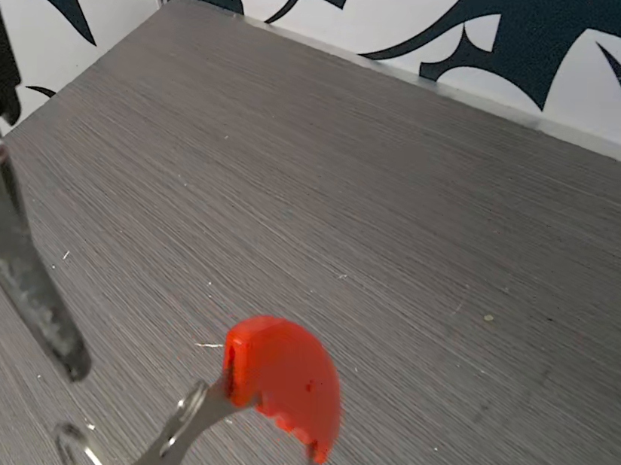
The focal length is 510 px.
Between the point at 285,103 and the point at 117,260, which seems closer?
the point at 117,260

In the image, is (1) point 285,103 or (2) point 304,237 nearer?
(2) point 304,237

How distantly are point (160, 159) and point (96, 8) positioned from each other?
327 millimetres

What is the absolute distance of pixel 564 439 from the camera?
0.39m

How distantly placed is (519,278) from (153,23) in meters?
0.56

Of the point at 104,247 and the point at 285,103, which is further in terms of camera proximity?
the point at 285,103

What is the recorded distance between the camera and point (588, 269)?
1.499 ft

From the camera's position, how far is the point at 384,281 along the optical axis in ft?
1.50

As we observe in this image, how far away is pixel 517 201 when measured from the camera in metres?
0.49

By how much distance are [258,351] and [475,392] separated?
30.0cm

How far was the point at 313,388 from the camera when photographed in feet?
0.54

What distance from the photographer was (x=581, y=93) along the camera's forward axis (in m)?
0.54

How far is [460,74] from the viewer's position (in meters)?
0.59

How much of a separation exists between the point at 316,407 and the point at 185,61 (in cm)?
57.8

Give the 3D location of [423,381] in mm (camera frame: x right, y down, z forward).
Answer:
(71, 99, 409)

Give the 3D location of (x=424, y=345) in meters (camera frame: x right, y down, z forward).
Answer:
(0.075, 0.078, 0.423)

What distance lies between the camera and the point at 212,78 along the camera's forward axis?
627 millimetres

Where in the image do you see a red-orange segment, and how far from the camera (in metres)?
(283, 381), 0.150 metres
